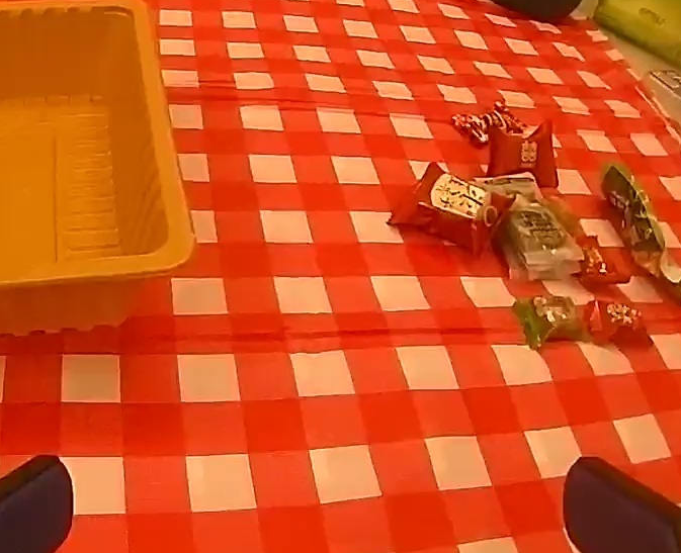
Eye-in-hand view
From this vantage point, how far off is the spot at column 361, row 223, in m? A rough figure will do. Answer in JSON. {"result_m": 0.46}
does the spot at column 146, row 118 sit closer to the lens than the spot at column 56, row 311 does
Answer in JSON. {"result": false}
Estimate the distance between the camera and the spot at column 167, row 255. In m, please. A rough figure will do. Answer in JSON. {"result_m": 0.32}
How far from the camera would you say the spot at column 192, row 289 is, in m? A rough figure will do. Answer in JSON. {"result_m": 0.40}
